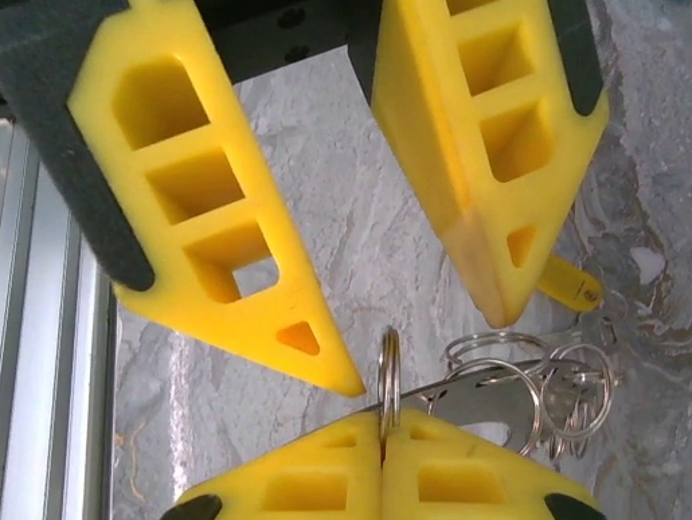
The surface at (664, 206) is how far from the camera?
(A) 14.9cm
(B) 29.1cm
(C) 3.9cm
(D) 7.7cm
B
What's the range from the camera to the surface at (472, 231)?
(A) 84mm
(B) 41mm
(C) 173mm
A
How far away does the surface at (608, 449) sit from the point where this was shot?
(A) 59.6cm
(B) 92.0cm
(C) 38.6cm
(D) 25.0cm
D
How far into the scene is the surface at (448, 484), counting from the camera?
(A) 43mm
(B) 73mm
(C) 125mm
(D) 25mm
B
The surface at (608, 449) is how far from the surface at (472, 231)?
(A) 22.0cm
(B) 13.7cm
A
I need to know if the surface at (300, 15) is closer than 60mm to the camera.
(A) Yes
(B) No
B
